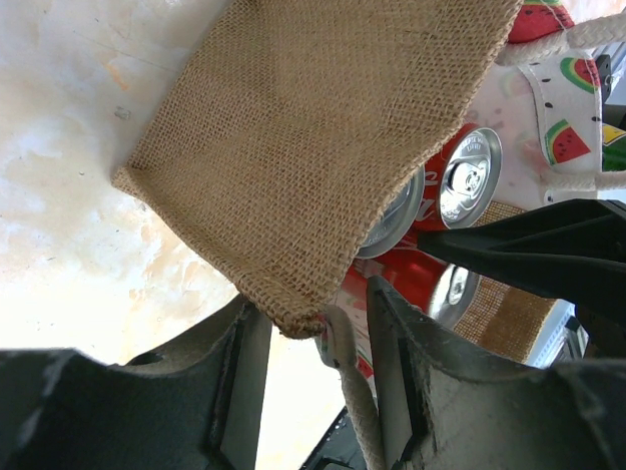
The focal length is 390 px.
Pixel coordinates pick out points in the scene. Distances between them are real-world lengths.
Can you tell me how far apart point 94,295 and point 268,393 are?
175mm

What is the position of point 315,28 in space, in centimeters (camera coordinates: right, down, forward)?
(0.1, -8.7, 16.4)

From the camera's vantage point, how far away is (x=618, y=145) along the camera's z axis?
30.0 cm

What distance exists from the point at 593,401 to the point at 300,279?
8.3cm

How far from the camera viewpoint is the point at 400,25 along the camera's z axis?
132mm

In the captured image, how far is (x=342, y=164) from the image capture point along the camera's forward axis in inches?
4.85

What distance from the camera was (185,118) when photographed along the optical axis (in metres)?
0.191

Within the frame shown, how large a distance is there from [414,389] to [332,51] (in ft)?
0.417

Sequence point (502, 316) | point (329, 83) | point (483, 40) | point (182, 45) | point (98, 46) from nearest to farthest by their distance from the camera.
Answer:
point (483, 40) → point (329, 83) → point (98, 46) → point (182, 45) → point (502, 316)

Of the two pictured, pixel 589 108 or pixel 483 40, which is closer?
pixel 483 40

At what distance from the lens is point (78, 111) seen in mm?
184

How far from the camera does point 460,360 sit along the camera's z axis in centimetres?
7.2

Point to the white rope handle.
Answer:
(358, 415)

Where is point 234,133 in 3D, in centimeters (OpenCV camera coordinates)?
(-3.3, -4.3, 16.8)

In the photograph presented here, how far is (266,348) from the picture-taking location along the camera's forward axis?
134 mm

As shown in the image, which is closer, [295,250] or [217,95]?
[295,250]

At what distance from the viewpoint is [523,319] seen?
0.799 feet

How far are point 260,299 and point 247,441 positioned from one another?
3.7 centimetres
